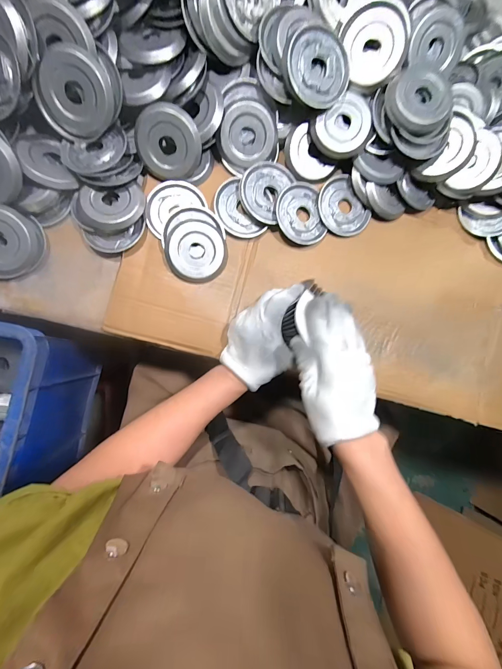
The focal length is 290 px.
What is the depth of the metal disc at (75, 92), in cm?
36.3
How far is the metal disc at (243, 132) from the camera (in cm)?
40.7
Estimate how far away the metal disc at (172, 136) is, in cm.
38.9
